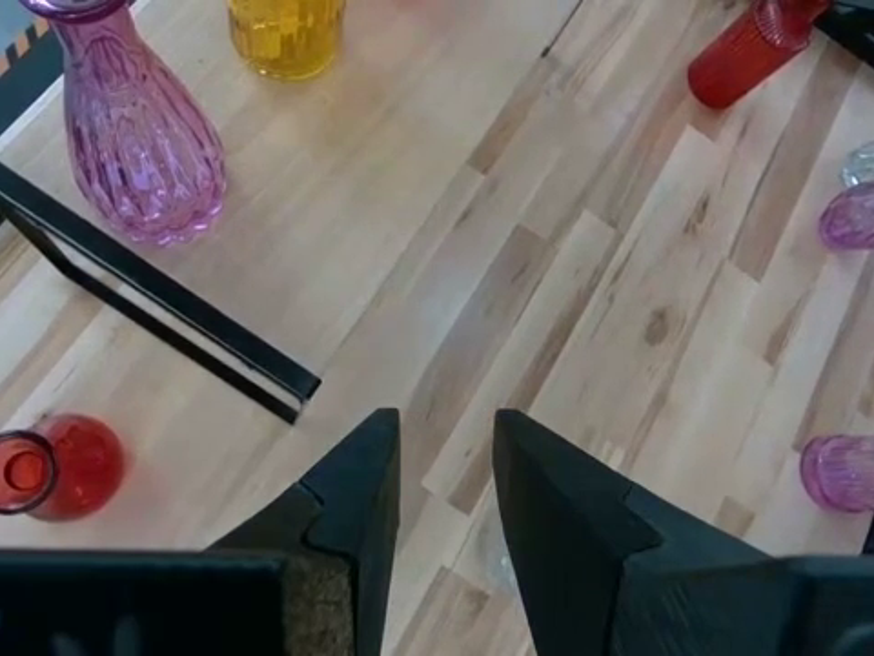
Query: Which horizontal direction does the yellow vase at pixel (284, 30) take toward the ribbed pink vase at pixel (139, 130) in this image, right or left?
1) left 2) right
Result: 1
Query: To reach the yellow vase at pixel (284, 30) in this image, which way should the ribbed pink vase at pixel (139, 130) go vertically?
1) down 2) up
Result: 2
Query: Moving the ribbed pink vase at pixel (139, 130) toward the red vase at pixel (46, 471): up or down, as seen in the picture?
1) up 2) down
Result: 2
Query: From the camera's view, is the red vase at pixel (46, 471) to the right of my hand?
1) No 2) Yes
Result: 1
Query: If we drive the gripper forward 10 in, do the fingertips stop short of the point where they'd be even with the red vase at pixel (46, 471)?
1) No 2) Yes
Result: 1
